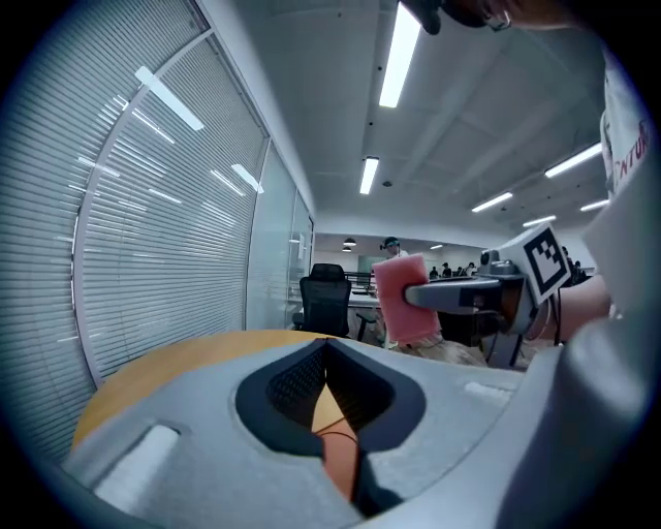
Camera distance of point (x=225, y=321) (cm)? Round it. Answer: 96
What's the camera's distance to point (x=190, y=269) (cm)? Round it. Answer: 68
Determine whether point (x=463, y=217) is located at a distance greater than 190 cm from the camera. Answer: Yes.
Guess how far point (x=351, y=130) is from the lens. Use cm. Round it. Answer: 239
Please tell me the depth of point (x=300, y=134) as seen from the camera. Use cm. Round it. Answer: 227
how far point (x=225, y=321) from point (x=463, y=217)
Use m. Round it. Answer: 6.71
